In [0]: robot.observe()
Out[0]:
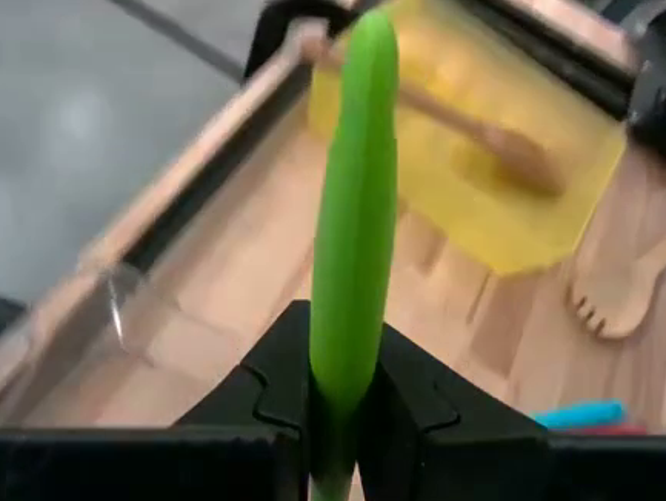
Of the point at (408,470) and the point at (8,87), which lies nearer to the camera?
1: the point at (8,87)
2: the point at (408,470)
2: the point at (408,470)

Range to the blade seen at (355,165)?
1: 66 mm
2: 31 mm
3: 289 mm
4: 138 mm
1: 66 mm

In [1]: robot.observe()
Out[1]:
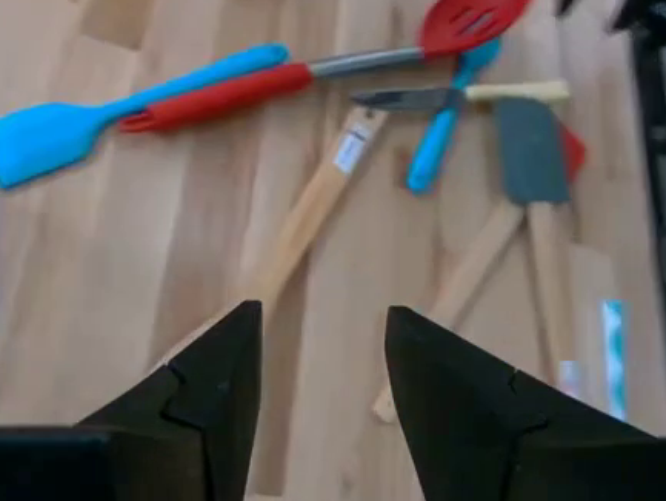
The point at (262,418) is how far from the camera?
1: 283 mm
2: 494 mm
1: 283 mm

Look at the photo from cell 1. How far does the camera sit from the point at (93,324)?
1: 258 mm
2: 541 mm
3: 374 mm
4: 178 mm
1: 258 mm

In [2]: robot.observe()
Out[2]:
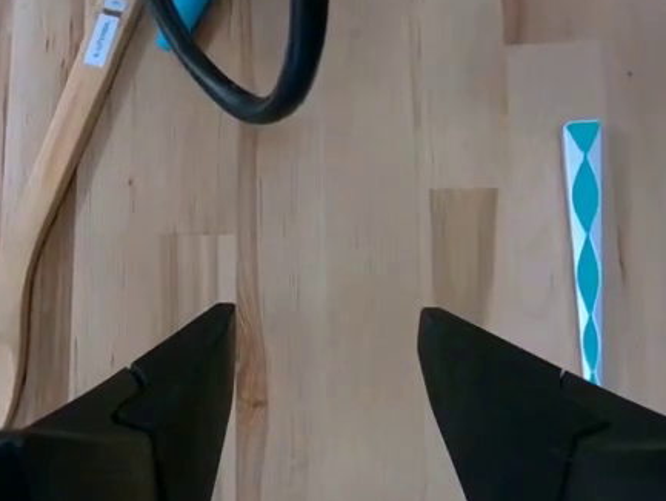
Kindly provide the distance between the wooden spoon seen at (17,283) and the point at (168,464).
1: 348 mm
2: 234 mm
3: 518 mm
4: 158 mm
2: 234 mm

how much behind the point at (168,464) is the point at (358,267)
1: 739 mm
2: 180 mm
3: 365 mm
2: 180 mm

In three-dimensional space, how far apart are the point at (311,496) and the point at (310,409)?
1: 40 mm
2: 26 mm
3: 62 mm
1: 40 mm

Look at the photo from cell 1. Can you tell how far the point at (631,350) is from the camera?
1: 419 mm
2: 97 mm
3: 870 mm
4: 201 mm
1: 419 mm

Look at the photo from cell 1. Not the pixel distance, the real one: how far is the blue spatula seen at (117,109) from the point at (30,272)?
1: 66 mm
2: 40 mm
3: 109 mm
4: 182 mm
3: 109 mm

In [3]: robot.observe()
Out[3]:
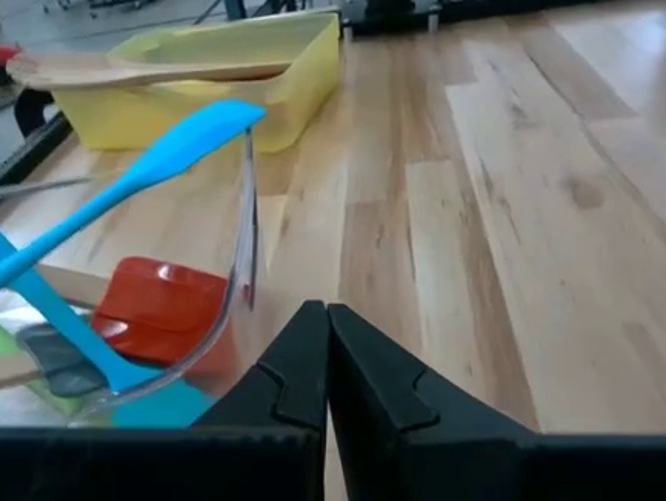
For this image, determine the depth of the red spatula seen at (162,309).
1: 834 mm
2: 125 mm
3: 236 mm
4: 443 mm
3: 236 mm

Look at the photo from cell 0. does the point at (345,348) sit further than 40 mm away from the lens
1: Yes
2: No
1: Yes

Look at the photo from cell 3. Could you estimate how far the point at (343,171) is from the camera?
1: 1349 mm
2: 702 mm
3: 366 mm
3: 366 mm

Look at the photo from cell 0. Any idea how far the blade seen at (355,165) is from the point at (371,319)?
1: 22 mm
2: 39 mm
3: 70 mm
1: 22 mm

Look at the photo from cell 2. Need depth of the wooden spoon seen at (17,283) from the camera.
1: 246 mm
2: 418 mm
1: 246 mm

